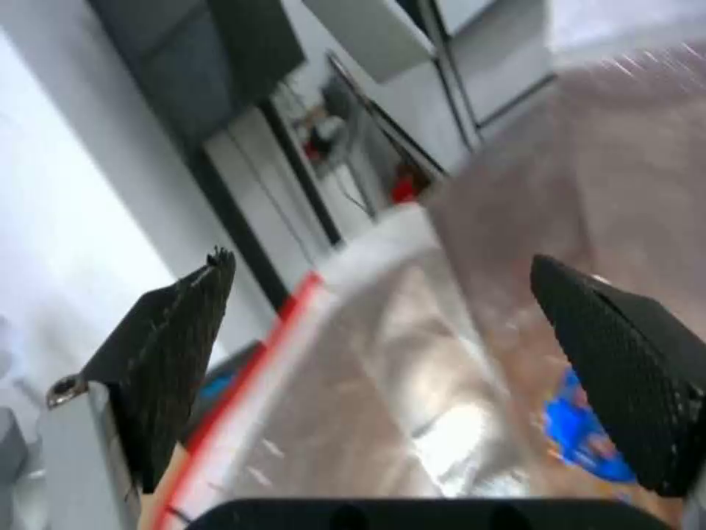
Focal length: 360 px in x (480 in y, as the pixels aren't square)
Prompt: Looking at this photo, what's the depth of the point at <74, 148>? Use centimetres. A rough figure will do. Digits only.
Response: 65

Prompt: Tell me by how much the point at <47, 306> is farther from the camera than the point at <66, 145>. Use centimetres. A rough figure will do. Digits only.
Response: 16

Prompt: Please tell me the depth of the point at <145, 144> as seen from the camera. Use centimetres. A rough figure will do. Digits only.
Response: 76

Prompt: I need to know: is the point at <415, 36> nearer the camera than the point at <134, 93> is?
Response: Nope.

Prompt: What distance is the point at <411, 107> from the camera at? Use centimetres. A rough figure will do. Digits only.
Response: 268

Prompt: What distance separates the point at <66, 145> from the point at <411, 107>? Use centimetres. A rough figure will do. Digits only.
Response: 236

